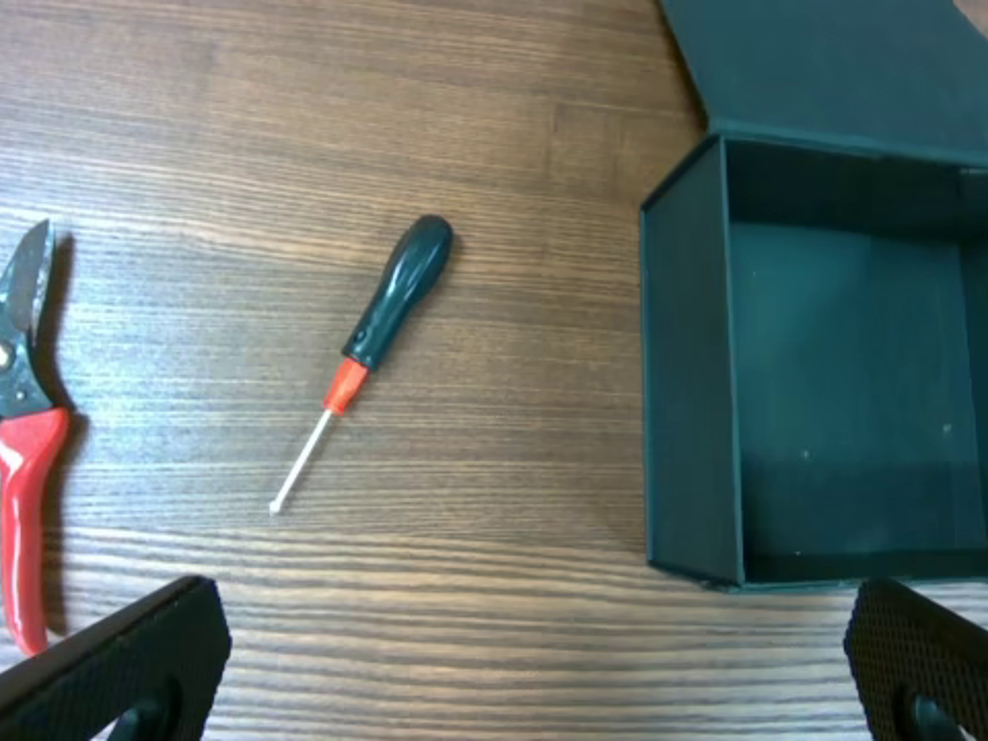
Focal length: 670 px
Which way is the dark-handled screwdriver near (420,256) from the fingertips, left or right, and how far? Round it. Left 5 cm.
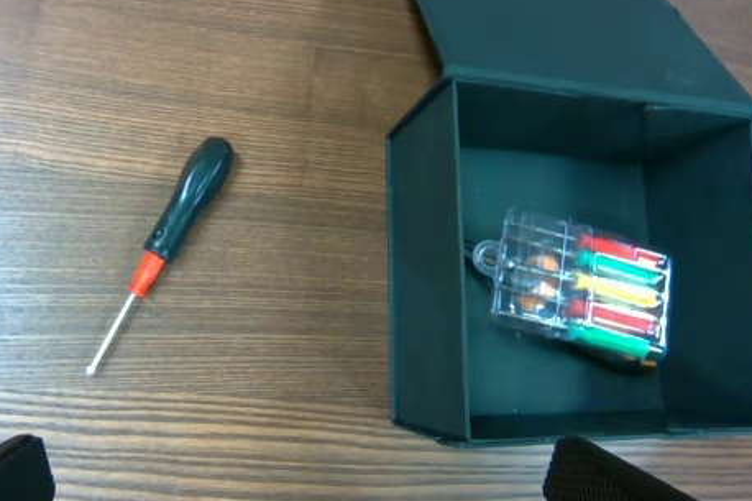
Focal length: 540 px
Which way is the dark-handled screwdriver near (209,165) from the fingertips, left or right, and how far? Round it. Left 5 cm.
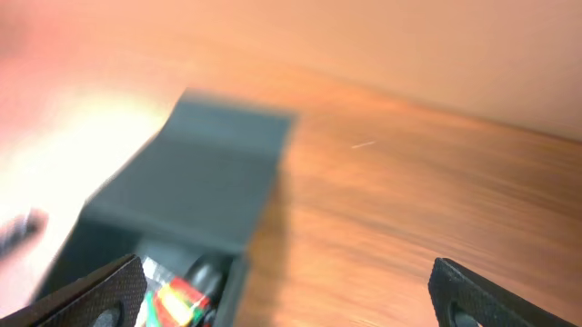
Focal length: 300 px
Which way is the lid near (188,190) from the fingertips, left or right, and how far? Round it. Left 13 cm.
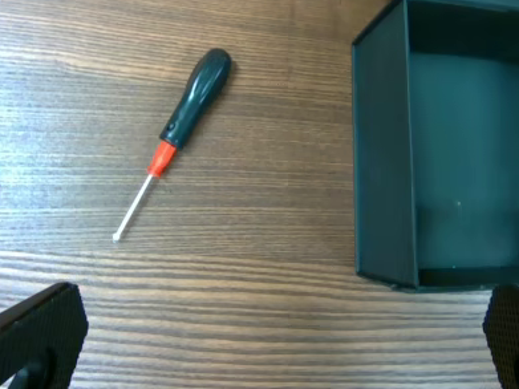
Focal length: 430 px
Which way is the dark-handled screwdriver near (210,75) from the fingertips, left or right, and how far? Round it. Left 5 cm.
